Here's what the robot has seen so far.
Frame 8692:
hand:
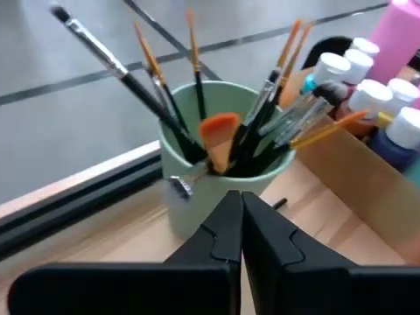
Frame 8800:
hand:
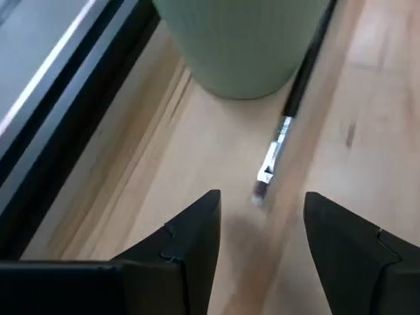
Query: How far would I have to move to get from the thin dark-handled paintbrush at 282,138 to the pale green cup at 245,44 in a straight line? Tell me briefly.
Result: About 4.4 centimeters.
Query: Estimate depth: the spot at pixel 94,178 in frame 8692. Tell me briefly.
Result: Close to 23.4 centimeters.
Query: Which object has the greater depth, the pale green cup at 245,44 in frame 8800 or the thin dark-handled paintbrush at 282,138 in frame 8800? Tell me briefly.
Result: The thin dark-handled paintbrush is further.
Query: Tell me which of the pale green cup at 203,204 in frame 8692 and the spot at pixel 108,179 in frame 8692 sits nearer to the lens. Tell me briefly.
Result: The closer one is the pale green cup at 203,204 in frame 8692.
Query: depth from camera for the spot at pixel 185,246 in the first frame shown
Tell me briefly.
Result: That's 6.6 centimeters.
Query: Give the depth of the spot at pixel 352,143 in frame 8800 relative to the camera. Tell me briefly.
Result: Close to 11.4 centimeters.
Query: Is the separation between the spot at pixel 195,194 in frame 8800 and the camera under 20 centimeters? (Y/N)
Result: Y.
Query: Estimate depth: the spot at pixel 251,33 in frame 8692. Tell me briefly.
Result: 226.8 centimeters, roughly.
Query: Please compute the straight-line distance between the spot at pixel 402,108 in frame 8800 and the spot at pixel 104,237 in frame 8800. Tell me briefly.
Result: I'd say 13.5 centimeters.
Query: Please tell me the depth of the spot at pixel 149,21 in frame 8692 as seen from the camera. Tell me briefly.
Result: Looks like 213.2 centimeters.
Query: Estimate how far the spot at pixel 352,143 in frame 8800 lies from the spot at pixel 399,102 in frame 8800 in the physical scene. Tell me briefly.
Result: About 3.0 centimeters.
